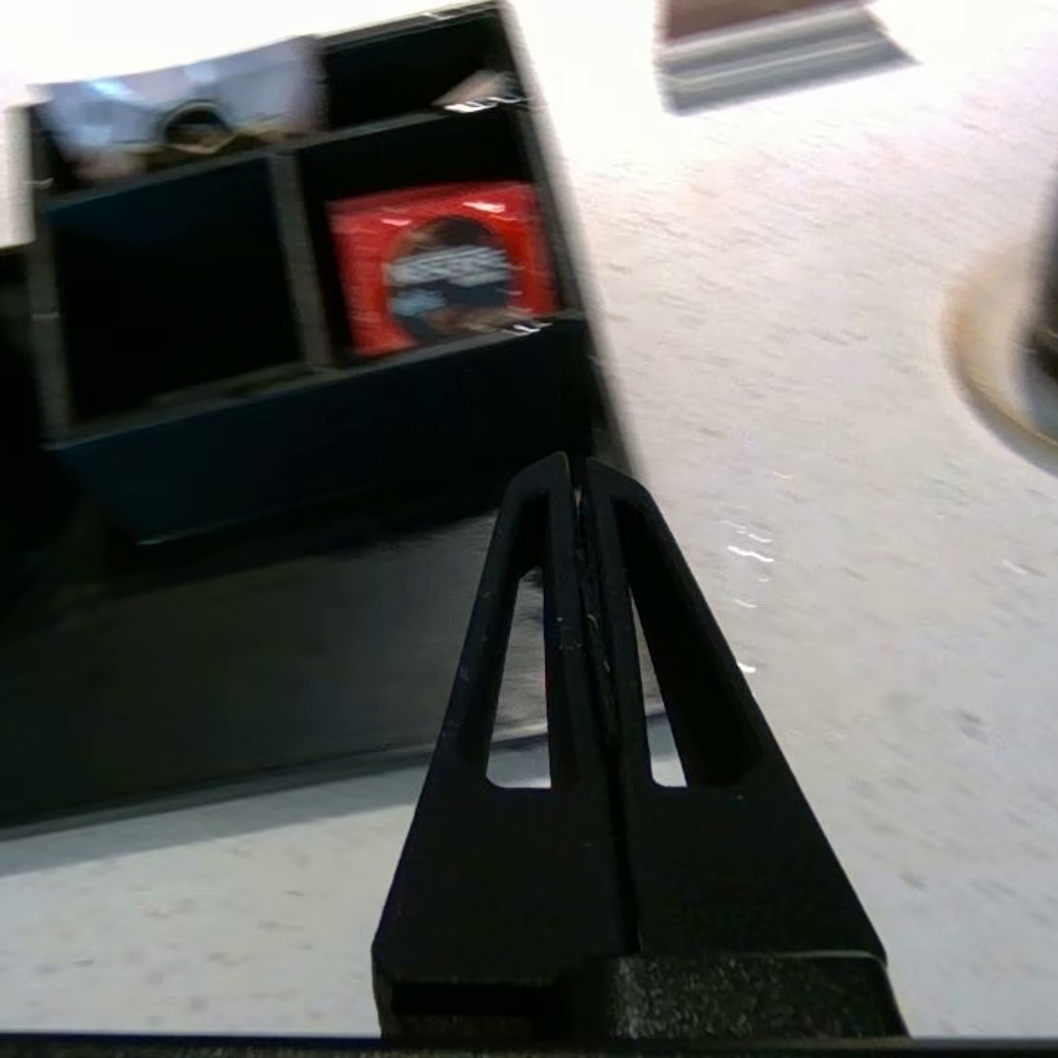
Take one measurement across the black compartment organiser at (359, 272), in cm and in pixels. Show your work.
Actual span ≈ 16.5 cm
Endpoints: (34, 346), (562, 227)
Span in pixels = sqrt((562 - 34)^2 + (346 - 227)^2) = 541 px
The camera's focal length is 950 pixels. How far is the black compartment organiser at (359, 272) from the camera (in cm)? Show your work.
Depth = focal length * actual span / span in pixels = 950 * 16.5 / 541 = 29.0 cm
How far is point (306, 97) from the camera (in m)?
0.304
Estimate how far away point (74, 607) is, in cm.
31.9
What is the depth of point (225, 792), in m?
0.283
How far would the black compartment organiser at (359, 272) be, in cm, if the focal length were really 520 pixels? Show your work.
Depth = focal length * actual span / span in pixels = 520 * 16.5 / 541 = 15.9 cm
